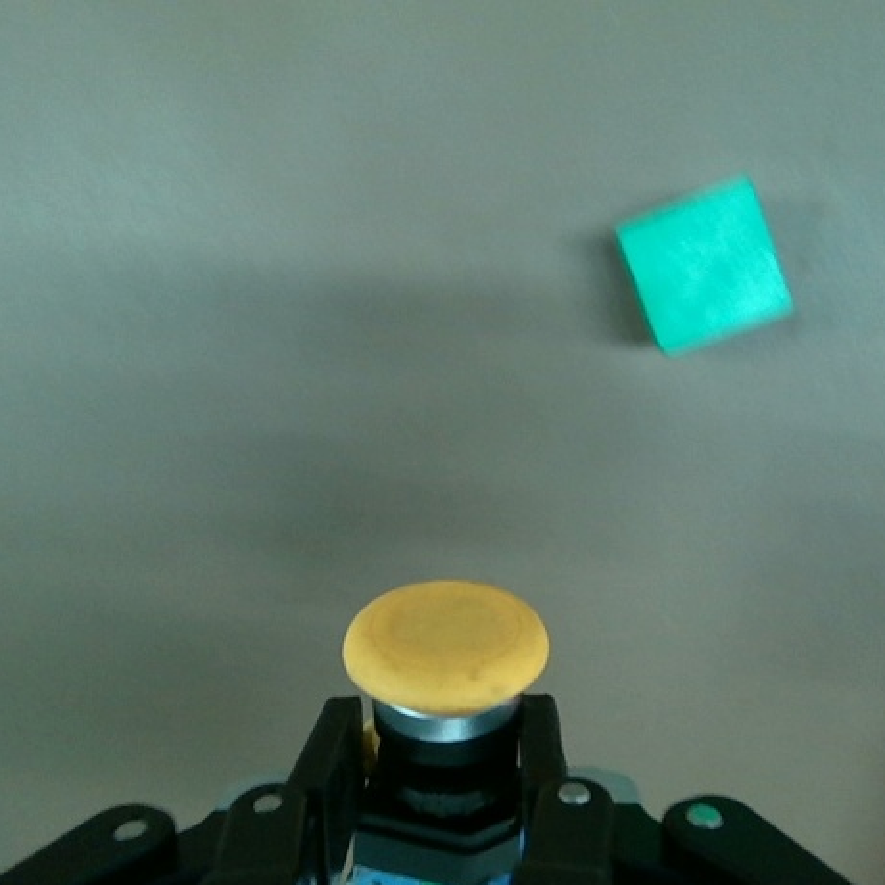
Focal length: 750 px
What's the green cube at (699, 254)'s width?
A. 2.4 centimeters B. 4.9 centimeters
B. 4.9 centimeters
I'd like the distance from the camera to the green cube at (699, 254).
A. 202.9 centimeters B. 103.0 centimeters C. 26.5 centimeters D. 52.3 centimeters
C. 26.5 centimeters
